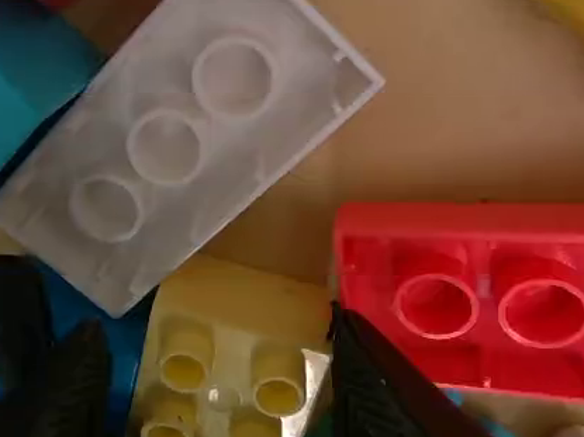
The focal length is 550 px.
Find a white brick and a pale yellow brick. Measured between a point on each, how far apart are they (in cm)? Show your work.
White brick: at (185, 120), depth ≈ 8.5 cm
Pale yellow brick: at (234, 316), depth ≈ 9.5 cm
Offset across the image ≈ 3.4 cm
Depth offset = 9.5 - 8.5 = 1.0 cm
Distance = √(offset across the image² + depth offset²) = √(3.4² + 1.0²) = 3.5 cm
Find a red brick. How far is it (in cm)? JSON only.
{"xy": [501, 295], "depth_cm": 8.8}
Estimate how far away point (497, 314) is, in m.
0.091
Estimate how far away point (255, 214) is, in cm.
10.6
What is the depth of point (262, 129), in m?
0.088
